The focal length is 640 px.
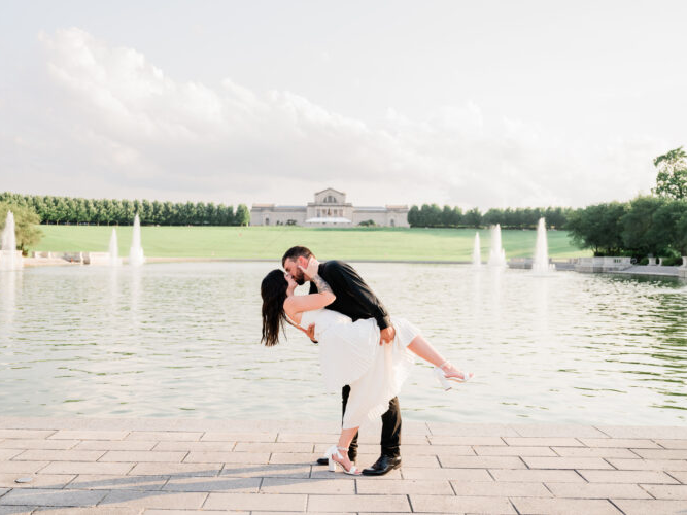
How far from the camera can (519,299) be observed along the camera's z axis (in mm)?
23735

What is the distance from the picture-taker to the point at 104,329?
48.2 feet

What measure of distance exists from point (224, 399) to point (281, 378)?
4.78 feet

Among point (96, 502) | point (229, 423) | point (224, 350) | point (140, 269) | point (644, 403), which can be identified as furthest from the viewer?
point (140, 269)

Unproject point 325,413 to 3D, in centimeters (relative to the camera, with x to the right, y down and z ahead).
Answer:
(-22, 194, 796)

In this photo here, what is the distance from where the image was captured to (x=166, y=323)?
15685 millimetres

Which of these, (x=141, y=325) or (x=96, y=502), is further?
(x=141, y=325)

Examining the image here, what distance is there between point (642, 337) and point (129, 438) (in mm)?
12073

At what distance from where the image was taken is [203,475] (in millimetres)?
4818

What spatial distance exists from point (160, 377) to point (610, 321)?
12.2 meters

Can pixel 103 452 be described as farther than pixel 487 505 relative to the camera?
Yes

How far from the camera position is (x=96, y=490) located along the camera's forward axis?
14.7 ft

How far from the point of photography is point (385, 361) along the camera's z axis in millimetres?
5098

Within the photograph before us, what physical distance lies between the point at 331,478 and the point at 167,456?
1.41m

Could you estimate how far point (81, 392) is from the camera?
28.7 ft

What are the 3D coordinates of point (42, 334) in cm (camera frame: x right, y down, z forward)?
(-647, 165, 1373)

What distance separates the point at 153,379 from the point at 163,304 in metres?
11.2

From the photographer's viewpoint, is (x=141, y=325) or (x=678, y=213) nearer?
(x=141, y=325)

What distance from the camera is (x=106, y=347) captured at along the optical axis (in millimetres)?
12286

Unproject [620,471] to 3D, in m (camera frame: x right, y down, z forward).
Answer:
(2.18, 1.68, 5.02)

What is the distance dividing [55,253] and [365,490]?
60.3 meters

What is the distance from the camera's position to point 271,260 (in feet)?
229

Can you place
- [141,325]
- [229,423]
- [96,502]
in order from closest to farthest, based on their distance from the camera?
[96,502], [229,423], [141,325]
